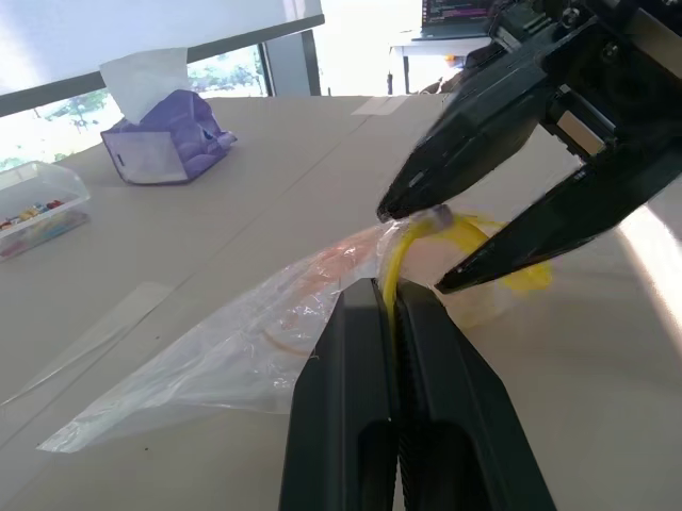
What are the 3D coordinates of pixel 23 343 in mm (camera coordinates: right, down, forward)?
(-199, 51, 263)

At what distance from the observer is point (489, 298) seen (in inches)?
8.57

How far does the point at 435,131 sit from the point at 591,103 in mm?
47

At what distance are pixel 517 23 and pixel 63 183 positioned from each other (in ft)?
1.486

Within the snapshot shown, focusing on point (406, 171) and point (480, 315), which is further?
point (480, 315)

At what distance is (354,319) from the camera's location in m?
0.075

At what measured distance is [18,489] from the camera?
7.02 inches

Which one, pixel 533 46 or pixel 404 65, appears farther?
pixel 404 65

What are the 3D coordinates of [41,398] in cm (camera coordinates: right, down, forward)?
(-15.8, 7.3, 22.1)

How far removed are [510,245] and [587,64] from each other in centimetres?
5.2

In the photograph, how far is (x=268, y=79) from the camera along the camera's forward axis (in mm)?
1443

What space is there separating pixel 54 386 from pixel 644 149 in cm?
28.0

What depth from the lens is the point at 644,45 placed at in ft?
0.335

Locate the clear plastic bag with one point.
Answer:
(245, 346)

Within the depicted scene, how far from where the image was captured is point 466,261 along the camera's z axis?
0.399 feet

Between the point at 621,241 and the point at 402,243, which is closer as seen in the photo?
the point at 402,243

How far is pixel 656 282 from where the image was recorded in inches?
8.55

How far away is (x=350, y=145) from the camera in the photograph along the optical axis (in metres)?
0.475
